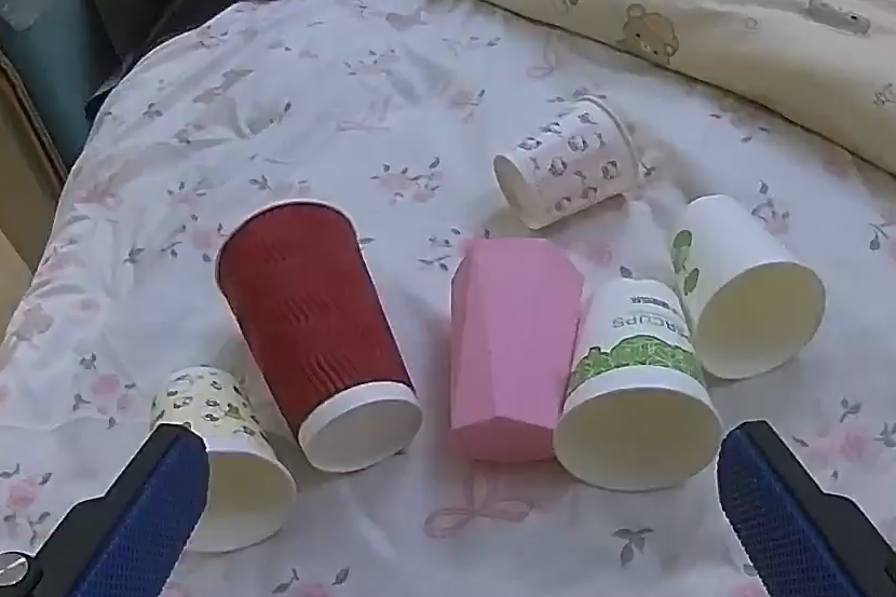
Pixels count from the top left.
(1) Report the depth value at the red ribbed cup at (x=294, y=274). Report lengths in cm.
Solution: 33.1 centimetres
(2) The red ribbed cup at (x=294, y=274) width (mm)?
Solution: 70 millimetres
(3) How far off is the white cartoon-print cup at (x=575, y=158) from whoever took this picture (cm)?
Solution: 39.7 centimetres
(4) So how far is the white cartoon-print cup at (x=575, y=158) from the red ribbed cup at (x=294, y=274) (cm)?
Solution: 18.1 centimetres
